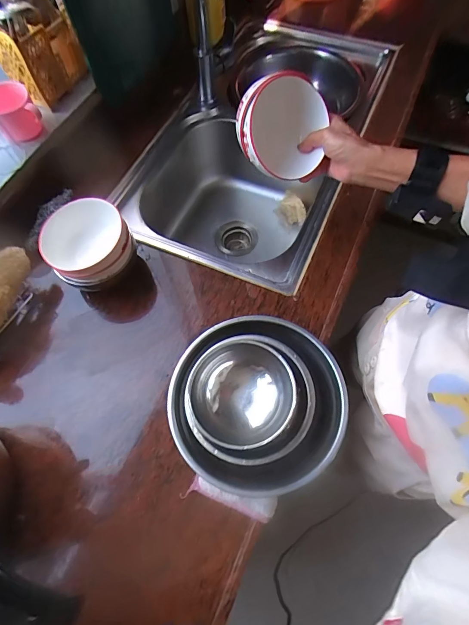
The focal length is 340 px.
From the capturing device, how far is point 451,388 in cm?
24.4

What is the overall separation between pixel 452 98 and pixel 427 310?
1208 mm

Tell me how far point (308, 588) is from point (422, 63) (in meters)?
1.26

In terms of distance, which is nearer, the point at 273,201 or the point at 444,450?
the point at 444,450

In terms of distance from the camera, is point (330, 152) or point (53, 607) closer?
point (53, 607)

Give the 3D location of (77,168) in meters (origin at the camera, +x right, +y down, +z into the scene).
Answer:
(-0.334, -0.307, 0.725)

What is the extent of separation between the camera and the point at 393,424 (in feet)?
1.22

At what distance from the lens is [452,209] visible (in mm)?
420

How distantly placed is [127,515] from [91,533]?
51 millimetres

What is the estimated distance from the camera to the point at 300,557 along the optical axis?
32.39 inches

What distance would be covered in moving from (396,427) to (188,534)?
29.5 cm

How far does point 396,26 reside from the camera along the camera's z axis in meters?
0.96

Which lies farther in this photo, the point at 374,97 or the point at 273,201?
the point at 273,201

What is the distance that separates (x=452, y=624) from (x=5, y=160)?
0.81m

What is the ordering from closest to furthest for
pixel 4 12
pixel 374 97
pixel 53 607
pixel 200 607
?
pixel 53 607 < pixel 200 607 < pixel 4 12 < pixel 374 97

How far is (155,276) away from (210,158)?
446 mm

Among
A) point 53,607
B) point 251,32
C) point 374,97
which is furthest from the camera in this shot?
point 251,32

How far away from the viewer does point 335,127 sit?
1.467ft

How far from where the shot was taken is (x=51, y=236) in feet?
1.81

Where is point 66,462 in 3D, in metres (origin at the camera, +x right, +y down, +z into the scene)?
(-0.240, 0.214, 0.487)

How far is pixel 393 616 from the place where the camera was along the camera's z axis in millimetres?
246

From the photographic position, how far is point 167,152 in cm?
77.7

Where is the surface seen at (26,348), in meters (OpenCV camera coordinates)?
(-0.351, 0.061, 0.578)
